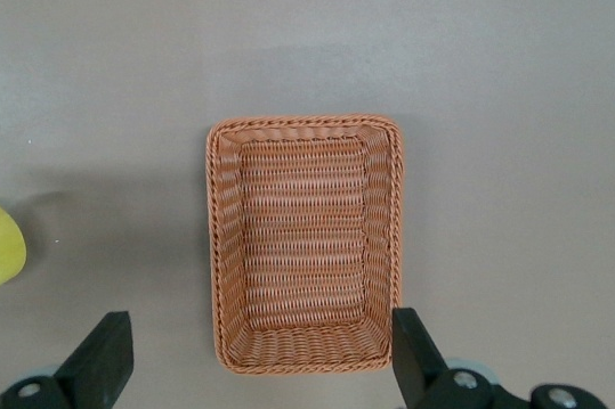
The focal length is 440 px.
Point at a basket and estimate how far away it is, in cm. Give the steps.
Pixel: (305, 194)
Edge pixels: (303, 117), (308, 371)
Size in the image = √((308 - 303)² + (371 - 117)²) = 254 px
Actual size ≈ 33.1 cm
Depth = focal length × actual size / size in the image = 440 × 33.1 / 254 = 57.3 cm
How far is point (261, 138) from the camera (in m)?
0.59
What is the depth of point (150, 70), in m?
0.59
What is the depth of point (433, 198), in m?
0.61
